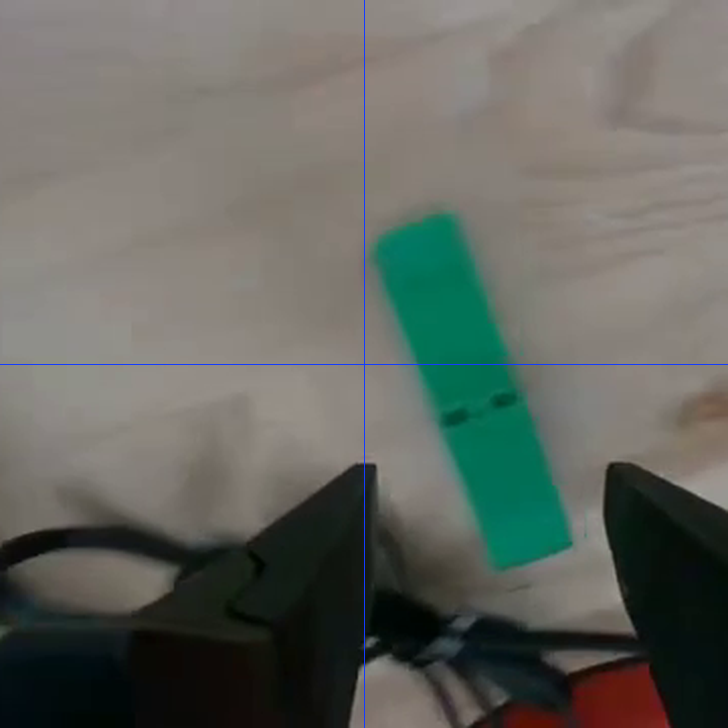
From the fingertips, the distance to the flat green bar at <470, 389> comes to 2.7 cm.
